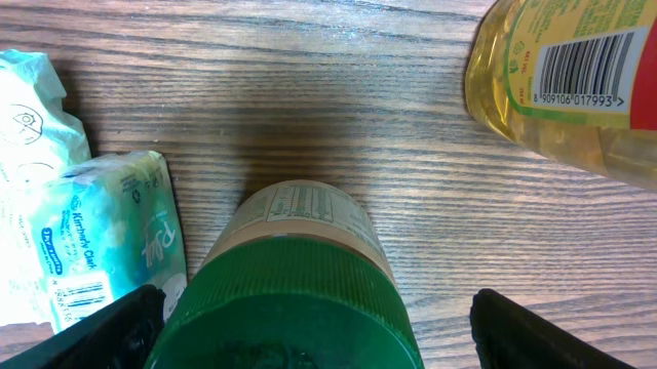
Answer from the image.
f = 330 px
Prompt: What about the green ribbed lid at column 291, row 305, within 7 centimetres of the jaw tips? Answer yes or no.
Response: yes

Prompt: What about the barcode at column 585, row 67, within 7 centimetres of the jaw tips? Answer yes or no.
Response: no

